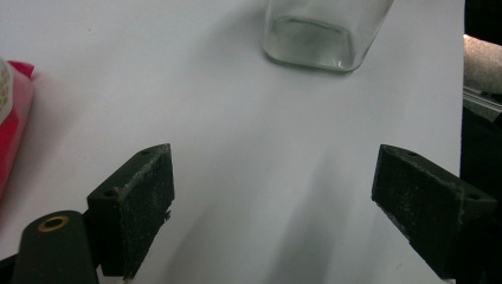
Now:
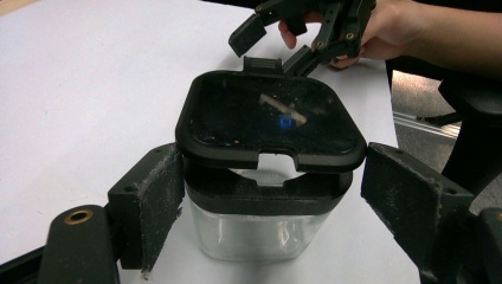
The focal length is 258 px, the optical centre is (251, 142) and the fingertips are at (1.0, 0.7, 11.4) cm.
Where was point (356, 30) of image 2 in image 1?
out of view
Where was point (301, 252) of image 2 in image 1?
[355, 68]
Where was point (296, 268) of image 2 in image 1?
[348, 82]
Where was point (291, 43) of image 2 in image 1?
out of view
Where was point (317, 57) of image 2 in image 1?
out of view
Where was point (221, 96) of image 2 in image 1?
out of view
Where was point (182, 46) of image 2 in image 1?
out of view
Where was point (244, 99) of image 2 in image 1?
out of view
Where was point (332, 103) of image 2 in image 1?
out of view
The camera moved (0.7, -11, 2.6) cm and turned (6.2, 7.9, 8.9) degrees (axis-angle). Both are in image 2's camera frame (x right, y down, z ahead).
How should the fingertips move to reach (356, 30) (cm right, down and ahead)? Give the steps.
In image 1: out of view, so can't triangulate
Depth ≈ 19.8 cm
Right of the camera ≈ 8.2 cm
Down from the camera ≈ -8.7 cm
Offset = (right, down, depth) − fingertips = (8.2, -8.7, 19.8) − (1.0, 0.7, 11.4) = (7.2, -9.4, 8.4) cm
If I closed now, would that point be between the fingertips? no
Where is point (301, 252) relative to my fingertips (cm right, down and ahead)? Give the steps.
In image 1: (355, 68)
Lens distortion: small
Corrected for the turn = (355, 68) rotated by (-6.2, -7.9, -8.9) degrees = (304, 88)
Disparity in y = 88 − 252 = -164 px
Pixels from centre = 88 − 142 = -54 px
Depth = (focal length × move down − pixels from centre × move ahead) / disparity = (258 × (-11) − (-54) × 2.6) / (-164) = (-2838 − (-140.4)) / (-164) = -2697.6 / (-164) = 16.4 cm
Right of the camera = (x − centre x) × depth / focal length = (301 − 251) × 16.4 / 258 = 3.2 cm
Down from the camera = (y − centre y) × depth / focal length = (252 − 142) × 16.4 / 258 = 7.0 cm
Offset = (right, down, depth) − fingertips = (3.2, 7.0, 16.4) − (1.0, 0.7, 11.4) = (2.2, 6.3, 5.0) cm
If I closed now, would that point be between the fingertips? no
